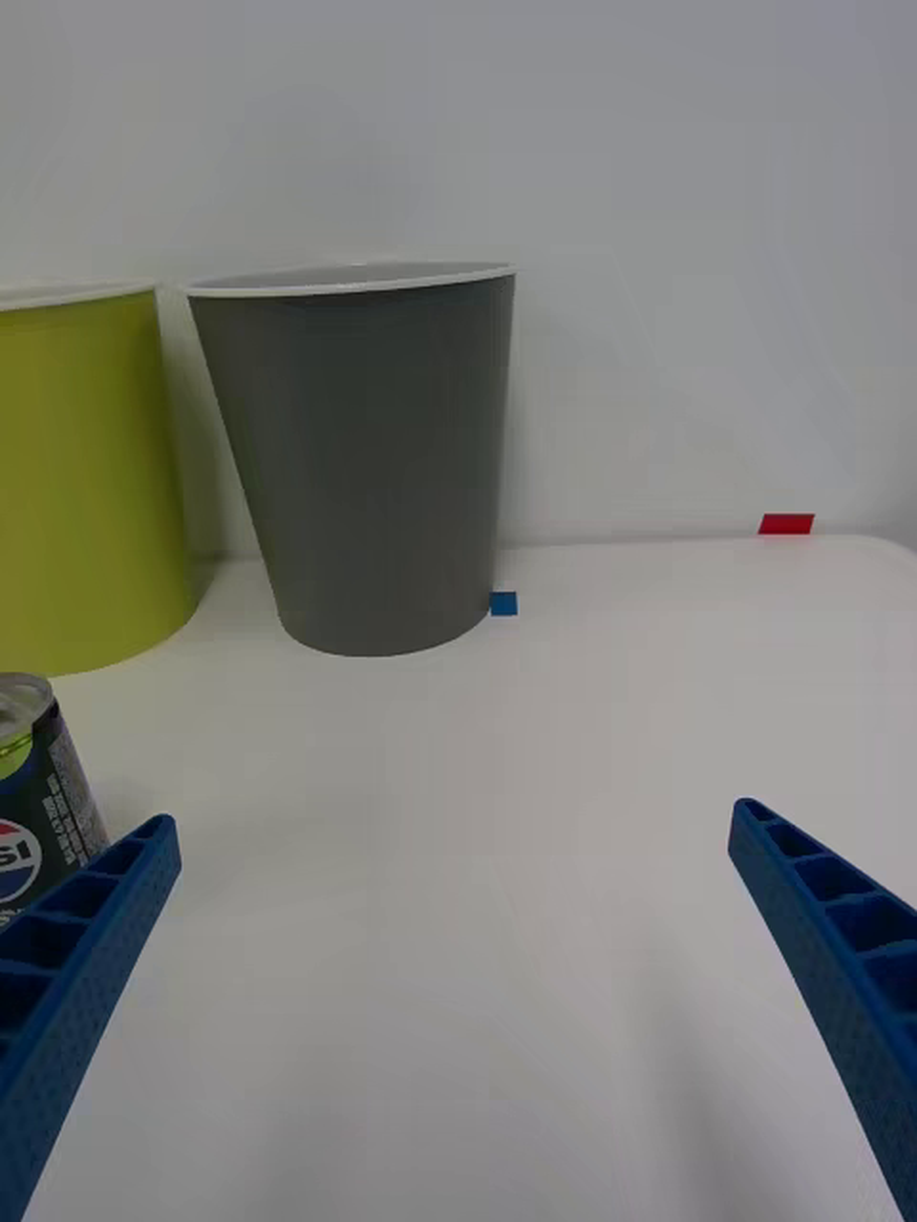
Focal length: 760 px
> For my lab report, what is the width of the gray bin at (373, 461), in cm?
16.8 cm
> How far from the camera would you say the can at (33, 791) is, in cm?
27.4 cm
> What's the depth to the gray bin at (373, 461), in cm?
42.4 cm
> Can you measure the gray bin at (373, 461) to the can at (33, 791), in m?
0.240 m
